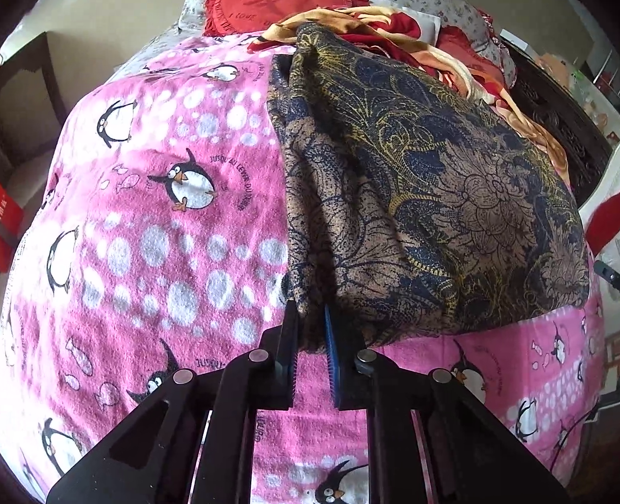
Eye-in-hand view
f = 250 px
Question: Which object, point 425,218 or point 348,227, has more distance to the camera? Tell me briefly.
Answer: point 425,218

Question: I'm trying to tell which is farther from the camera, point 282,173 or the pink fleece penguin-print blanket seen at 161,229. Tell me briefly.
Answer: I think point 282,173.

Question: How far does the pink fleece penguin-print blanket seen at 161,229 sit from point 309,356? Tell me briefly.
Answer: Looks like 0.113 meters.

